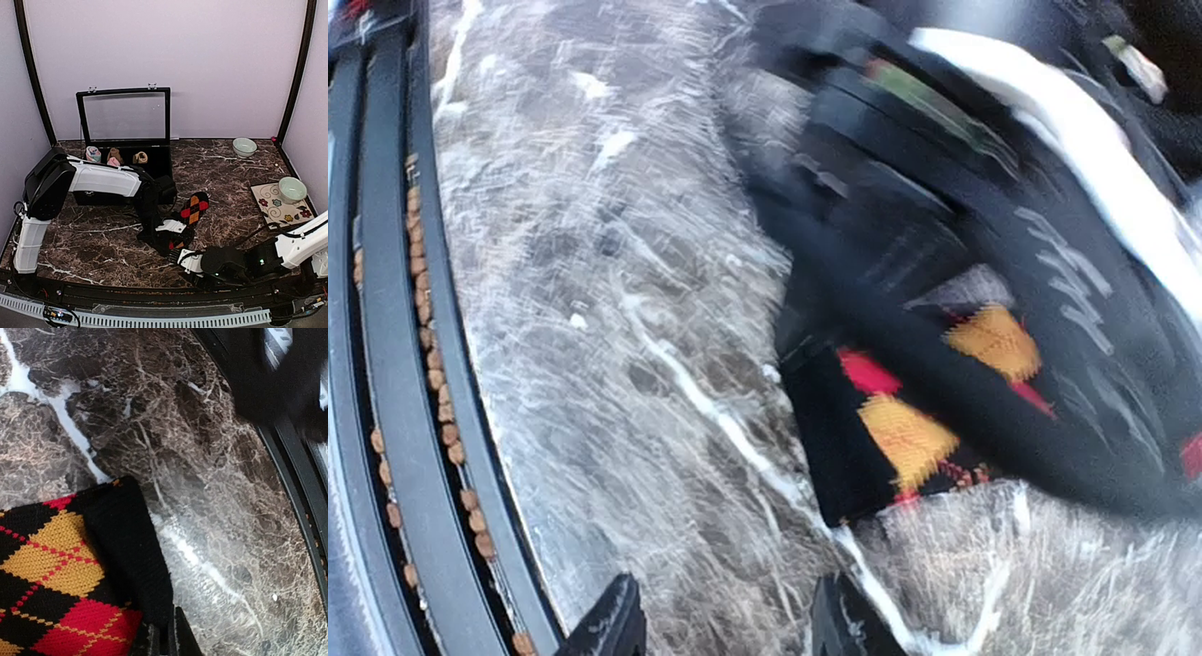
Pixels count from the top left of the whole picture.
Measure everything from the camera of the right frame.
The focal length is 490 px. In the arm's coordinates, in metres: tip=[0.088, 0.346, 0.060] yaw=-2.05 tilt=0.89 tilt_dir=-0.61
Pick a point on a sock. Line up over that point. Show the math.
Sock: pixel (915, 425)
Spot straight below the gripper: (703, 583)
Offset right in the image ≈ 0.073 m
Offset up in the image ≈ 0.051 m
Image right, in the arm's axes = (cos(yaw), sin(yaw)) = (cos(-2.05), sin(-2.05)) = (-0.461, -0.887)
Image up, in the arm's axes = (-sin(yaw), cos(yaw)) = (0.887, -0.461)
Move = offset right * image right + offset up * image up = 0.073 * (-0.461, -0.887) + 0.051 * (0.887, -0.461) = (0.012, -0.088) m
New position = tip + move = (0.088, 0.346) + (0.012, -0.088) = (0.100, 0.258) m
Distance to move = sqrt(0.012^2 + (-0.088)^2) = 0.089 m
Lined up to begin with (within 0.02 m)? 0.089 >= 0.02, so no
